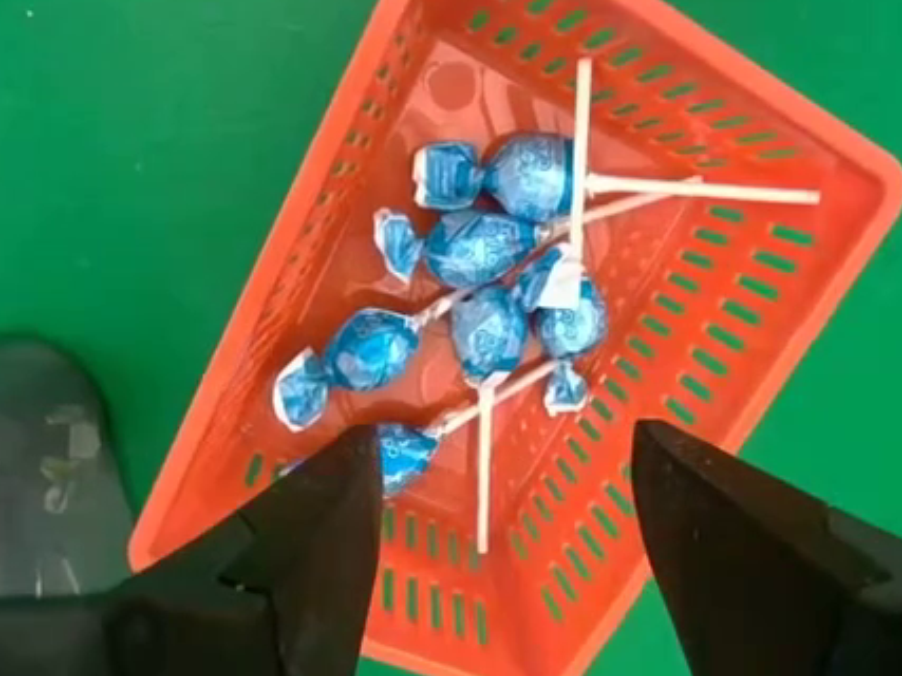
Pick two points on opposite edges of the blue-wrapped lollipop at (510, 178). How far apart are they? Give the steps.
Real span ≈ 3.9 cm
Endpoints: (415, 178), (571, 178)
Span in pixels = 571 − 415 = 156 px
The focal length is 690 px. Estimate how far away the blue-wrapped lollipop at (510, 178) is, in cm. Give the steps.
Depth = focal length × real span / span in pixels = 690 × 3.9 / 156 = 17.2 cm
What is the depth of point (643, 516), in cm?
10.0
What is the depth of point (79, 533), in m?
0.159
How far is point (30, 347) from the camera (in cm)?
18.3
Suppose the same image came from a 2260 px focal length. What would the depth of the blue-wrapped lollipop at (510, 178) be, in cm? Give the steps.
Depth = focal length × real span / span in pixels = 2260 × 3.9 / 156 = 56.5 cm
